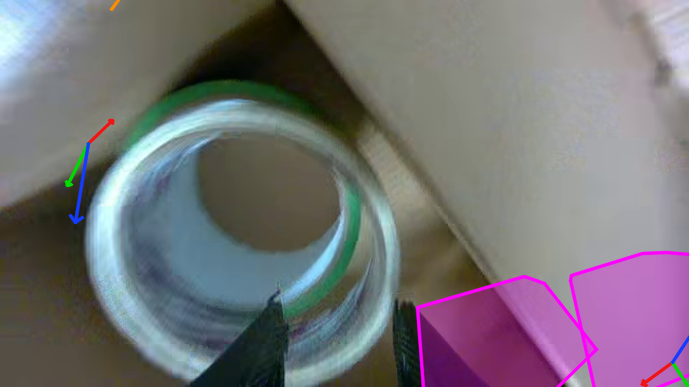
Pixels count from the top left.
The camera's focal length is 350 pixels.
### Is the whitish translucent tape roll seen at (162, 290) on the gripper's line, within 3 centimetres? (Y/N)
N

